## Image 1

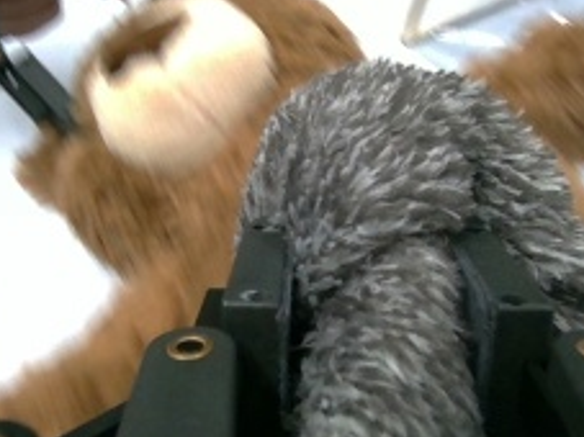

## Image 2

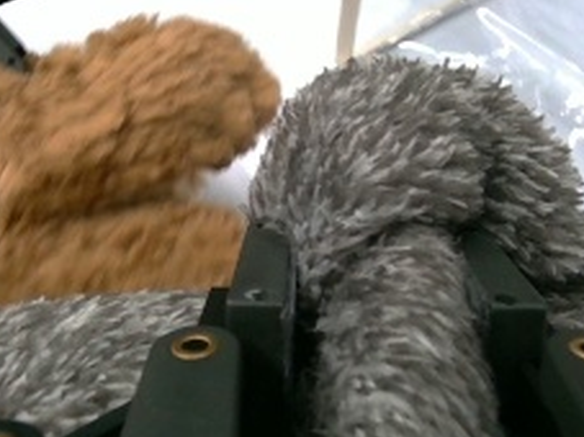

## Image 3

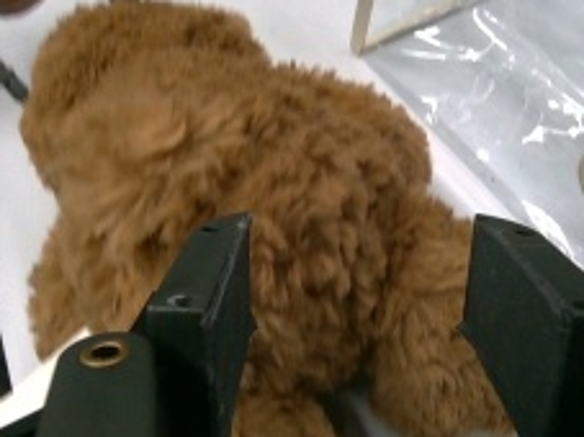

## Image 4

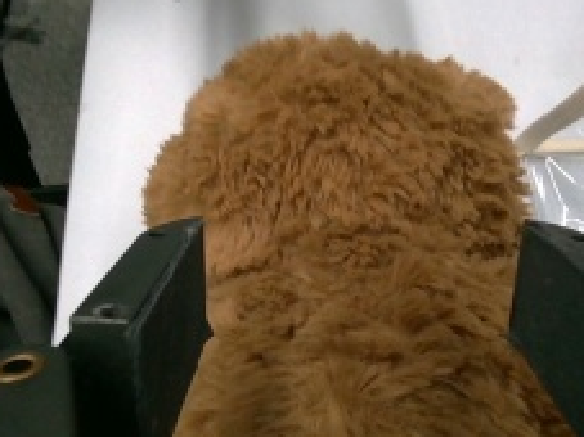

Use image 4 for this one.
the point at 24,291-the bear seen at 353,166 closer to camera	The bear seen at 353,166.
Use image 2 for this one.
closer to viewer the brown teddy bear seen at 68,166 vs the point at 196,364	The point at 196,364.
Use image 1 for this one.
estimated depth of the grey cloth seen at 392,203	3.3 in.
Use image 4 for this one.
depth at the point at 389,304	5.4 in.
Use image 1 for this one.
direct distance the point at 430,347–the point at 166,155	4.7 in.
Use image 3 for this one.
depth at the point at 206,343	2.8 in.
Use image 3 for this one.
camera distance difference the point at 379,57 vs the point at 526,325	13.1 in.
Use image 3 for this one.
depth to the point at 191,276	3.2 in.
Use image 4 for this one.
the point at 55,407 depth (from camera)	2.4 in.
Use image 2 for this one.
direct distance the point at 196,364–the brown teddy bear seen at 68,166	4.7 in.
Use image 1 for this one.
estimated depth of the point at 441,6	15.5 in.
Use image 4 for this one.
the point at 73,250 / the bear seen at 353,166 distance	7.2 in.
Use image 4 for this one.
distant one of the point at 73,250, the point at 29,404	The point at 73,250.
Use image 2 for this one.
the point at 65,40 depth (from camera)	17.5 in.
